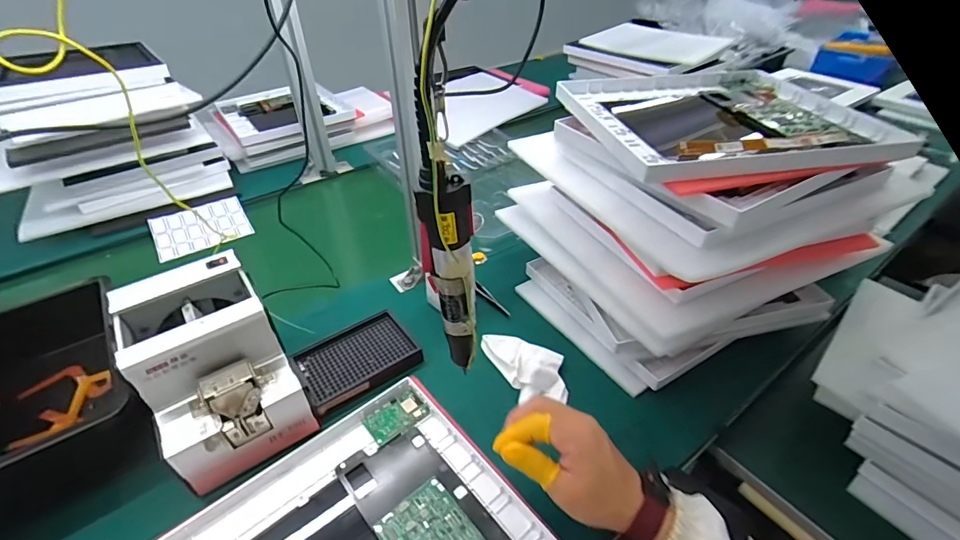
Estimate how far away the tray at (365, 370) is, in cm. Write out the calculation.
Endpoints: (303, 387), (406, 332)
Real size: about 14.4 cm
Size in the image = sqrt((406 - 303)^2 + (387 - 332)^2) = 117 px
Focal length: about 450 px
Distance from the camera = focal length * real size / size in the image = 450 * 14.4 / 117 = 55.4 cm
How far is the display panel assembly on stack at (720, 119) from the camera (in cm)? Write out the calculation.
Endpoints: (557, 85), (921, 146)
Real size: about 43.7 cm
Size in the image = sqrt((921 - 557)^2 + (146 - 85)^2) = 369 px
Distance from the camera = focal length * real size / size in the image = 450 * 43.7 / 369 = 53.3 cm
